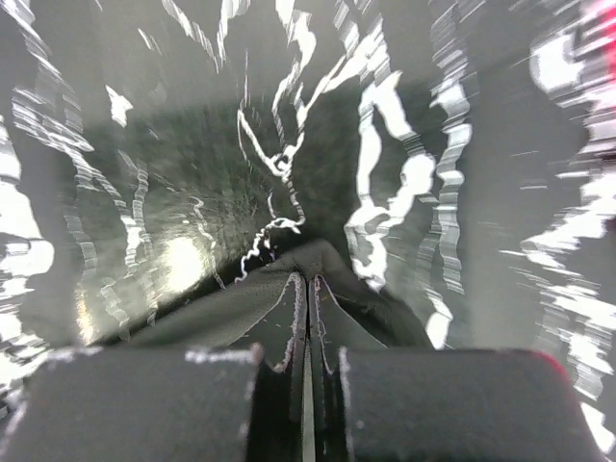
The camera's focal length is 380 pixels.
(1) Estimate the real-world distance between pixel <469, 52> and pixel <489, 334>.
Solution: 6.2 inches
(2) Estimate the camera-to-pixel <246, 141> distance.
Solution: 7.9 inches
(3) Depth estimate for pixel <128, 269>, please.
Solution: 8.4 inches
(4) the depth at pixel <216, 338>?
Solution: 8.4 inches
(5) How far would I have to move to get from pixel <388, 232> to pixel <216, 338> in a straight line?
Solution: 4.5 inches
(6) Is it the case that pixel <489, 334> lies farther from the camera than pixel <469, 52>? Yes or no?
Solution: yes
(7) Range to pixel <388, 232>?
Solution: 8.3 inches
